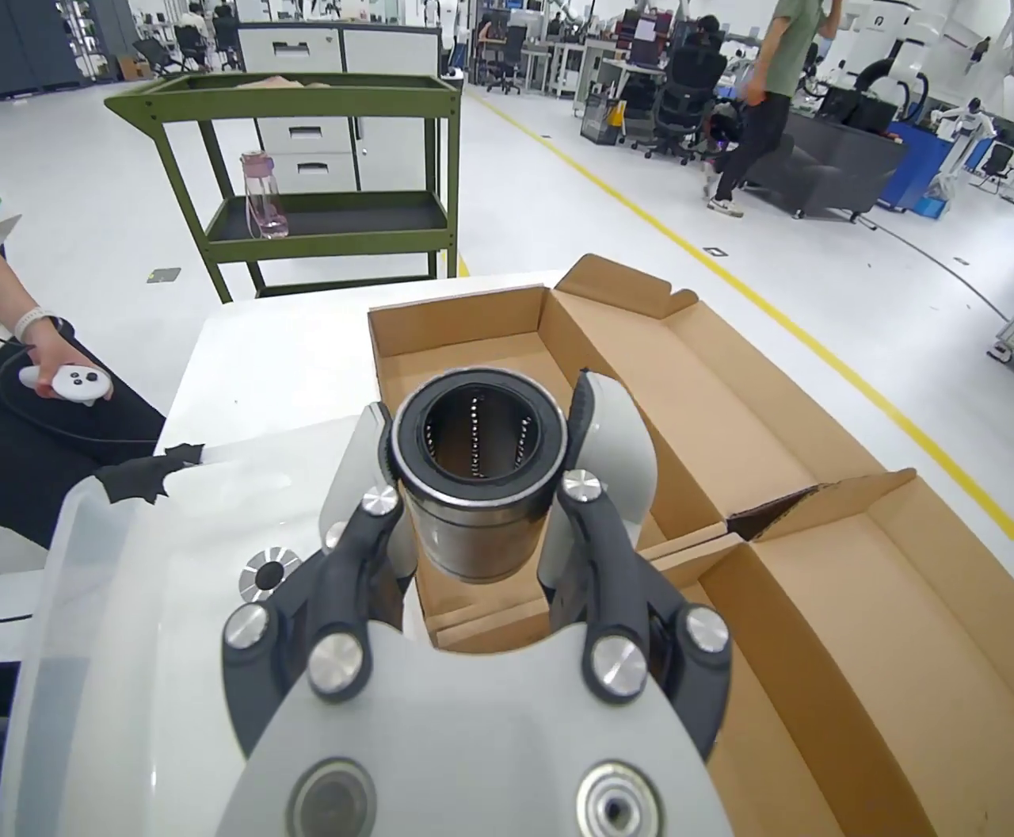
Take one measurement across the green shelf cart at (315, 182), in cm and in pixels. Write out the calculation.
Real size: about 65.0 cm
Endpoints: (173, 190), (458, 175)
Apparent size = sqrt((458 - 173)^2 + (190 - 175)^2) = 285 px
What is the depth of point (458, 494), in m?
0.097
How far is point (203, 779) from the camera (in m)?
0.200
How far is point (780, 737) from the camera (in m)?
0.219
